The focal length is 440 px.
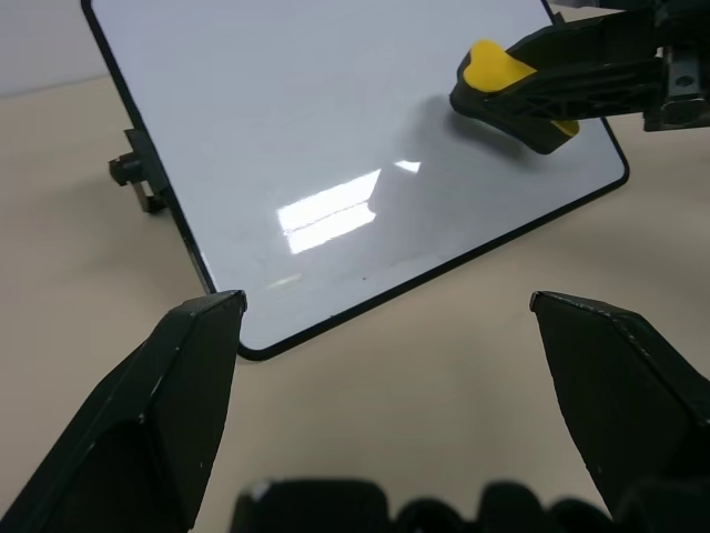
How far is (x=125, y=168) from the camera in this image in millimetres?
183

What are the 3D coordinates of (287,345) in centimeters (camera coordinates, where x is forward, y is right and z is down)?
(19.3, -3.0, 3.4)

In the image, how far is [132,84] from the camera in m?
0.199

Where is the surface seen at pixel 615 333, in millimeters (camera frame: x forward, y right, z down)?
(73, 44, 11)

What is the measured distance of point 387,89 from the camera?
239 millimetres

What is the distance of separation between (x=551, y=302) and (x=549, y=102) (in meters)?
0.135

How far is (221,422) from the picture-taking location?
86 mm

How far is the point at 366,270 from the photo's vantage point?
212 millimetres

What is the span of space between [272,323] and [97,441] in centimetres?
13.8

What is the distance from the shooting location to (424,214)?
0.228m

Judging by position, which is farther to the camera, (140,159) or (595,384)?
(140,159)

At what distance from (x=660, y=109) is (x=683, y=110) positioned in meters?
0.011

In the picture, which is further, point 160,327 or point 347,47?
point 347,47

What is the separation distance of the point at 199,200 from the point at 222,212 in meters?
0.012

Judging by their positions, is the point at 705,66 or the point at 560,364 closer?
the point at 560,364

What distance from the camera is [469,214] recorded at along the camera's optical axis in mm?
234

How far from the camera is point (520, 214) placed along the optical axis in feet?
0.787

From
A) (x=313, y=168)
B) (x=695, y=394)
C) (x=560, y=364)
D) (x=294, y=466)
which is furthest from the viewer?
(x=313, y=168)

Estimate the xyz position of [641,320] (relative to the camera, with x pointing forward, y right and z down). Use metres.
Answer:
(0.074, 0.049, 0.009)

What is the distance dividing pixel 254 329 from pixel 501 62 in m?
0.175

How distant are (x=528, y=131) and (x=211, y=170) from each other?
15.8 cm

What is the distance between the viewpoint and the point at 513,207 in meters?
0.241

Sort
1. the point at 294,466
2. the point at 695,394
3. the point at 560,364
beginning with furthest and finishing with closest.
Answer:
the point at 294,466, the point at 560,364, the point at 695,394
